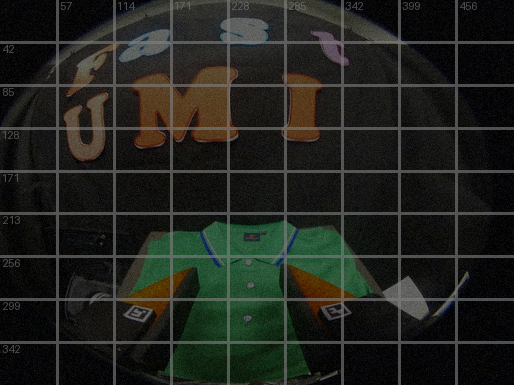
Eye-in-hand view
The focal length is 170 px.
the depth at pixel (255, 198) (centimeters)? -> 67.6
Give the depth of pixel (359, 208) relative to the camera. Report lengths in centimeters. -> 81.7
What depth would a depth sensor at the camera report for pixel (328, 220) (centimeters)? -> 79.6
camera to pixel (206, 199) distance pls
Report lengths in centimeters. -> 63.6
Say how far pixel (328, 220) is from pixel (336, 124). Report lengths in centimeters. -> 51.9
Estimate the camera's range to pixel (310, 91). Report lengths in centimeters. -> 56.0
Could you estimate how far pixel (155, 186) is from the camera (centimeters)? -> 57.5
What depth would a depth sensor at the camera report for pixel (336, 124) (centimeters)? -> 63.4
